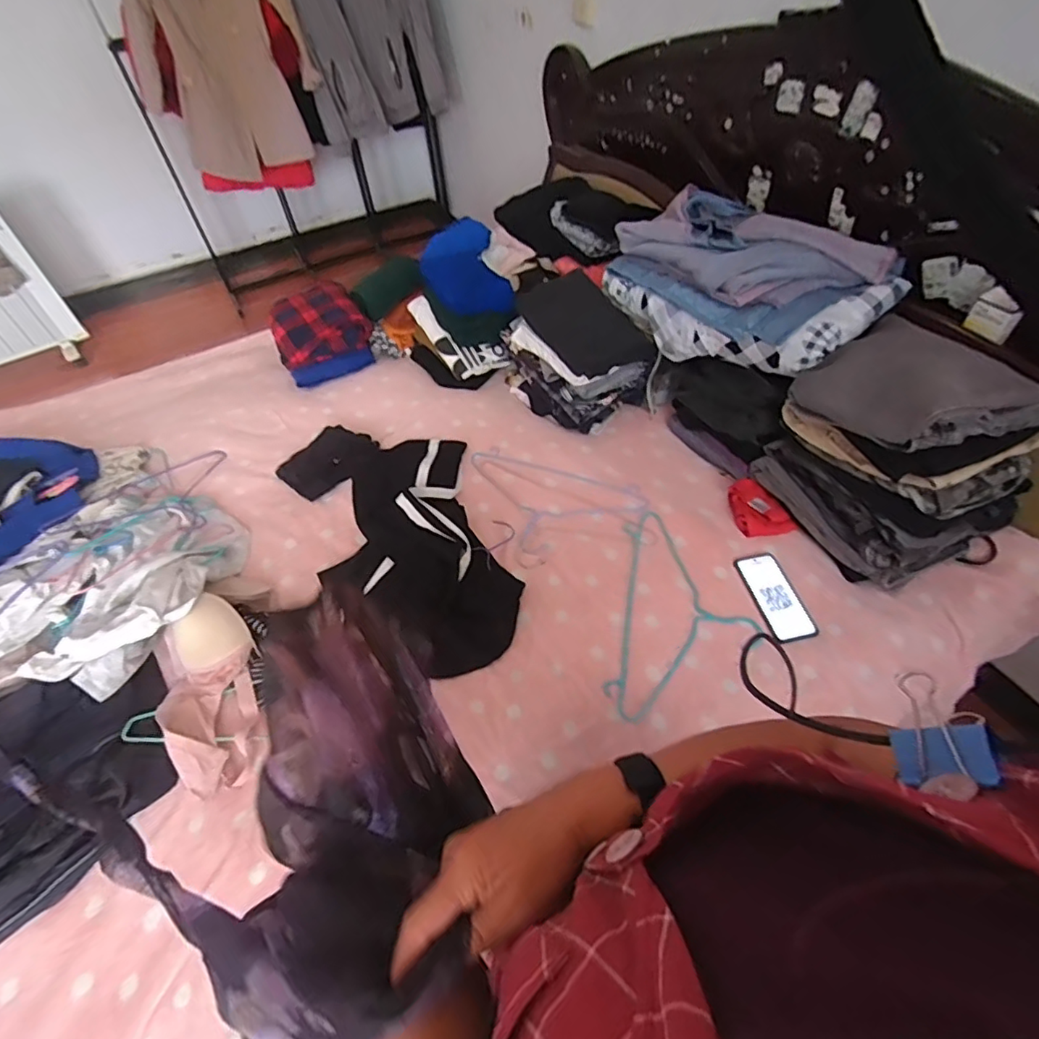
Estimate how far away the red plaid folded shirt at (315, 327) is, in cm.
149.2
